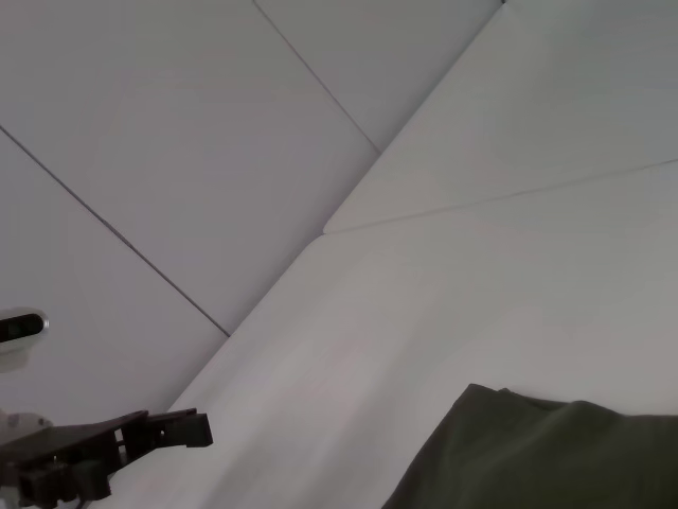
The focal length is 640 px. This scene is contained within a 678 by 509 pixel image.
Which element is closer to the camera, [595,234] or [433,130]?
[595,234]

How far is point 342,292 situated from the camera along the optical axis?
2.388 ft

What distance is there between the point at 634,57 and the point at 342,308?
0.387 m

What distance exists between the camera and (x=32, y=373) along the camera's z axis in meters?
0.807

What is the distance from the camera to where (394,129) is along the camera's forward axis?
108.9cm

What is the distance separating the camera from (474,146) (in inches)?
30.27

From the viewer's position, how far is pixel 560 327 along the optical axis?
42.2 centimetres

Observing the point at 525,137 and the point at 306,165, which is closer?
the point at 525,137

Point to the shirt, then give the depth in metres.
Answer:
(552, 456), 0.274 metres

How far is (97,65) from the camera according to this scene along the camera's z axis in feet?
2.862

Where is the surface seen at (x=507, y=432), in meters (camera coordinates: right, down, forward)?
(0.081, 0.087, 0.322)

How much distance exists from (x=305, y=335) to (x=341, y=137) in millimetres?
433

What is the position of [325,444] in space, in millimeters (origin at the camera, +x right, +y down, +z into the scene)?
(-15, 151, 518)

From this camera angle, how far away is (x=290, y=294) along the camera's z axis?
85.4 centimetres

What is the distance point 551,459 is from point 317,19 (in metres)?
0.901

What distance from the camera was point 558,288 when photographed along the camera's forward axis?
453 millimetres

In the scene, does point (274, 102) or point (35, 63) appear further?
point (274, 102)

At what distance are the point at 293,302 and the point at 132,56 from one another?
412 mm
